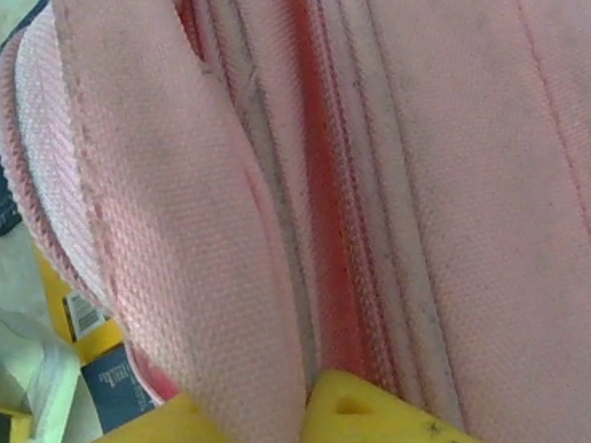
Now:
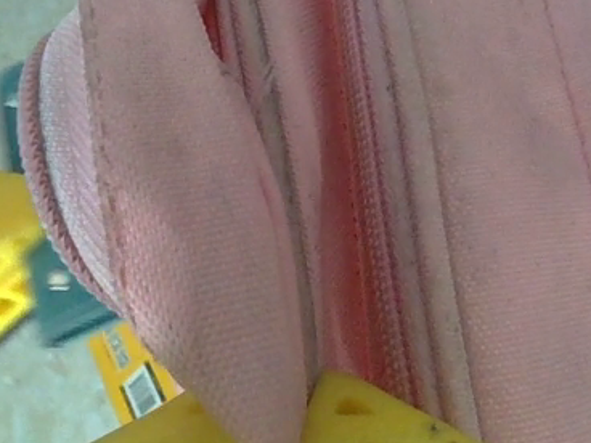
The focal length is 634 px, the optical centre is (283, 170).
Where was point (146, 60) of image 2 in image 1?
moved
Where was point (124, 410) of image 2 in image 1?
[64, 325]
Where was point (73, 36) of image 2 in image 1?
moved
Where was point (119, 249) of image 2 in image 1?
moved
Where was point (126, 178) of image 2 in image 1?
moved
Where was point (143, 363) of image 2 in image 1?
hidden
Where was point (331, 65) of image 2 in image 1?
moved
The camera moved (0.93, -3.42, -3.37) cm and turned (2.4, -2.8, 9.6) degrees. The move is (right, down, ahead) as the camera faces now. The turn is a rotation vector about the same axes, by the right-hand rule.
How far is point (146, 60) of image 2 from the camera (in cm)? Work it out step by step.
Match in image 1: it moved, so can't triangulate
Depth ≈ 8.4 cm
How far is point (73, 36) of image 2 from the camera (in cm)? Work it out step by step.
Match in image 1: it moved, so can't triangulate
Depth ≈ 8.4 cm
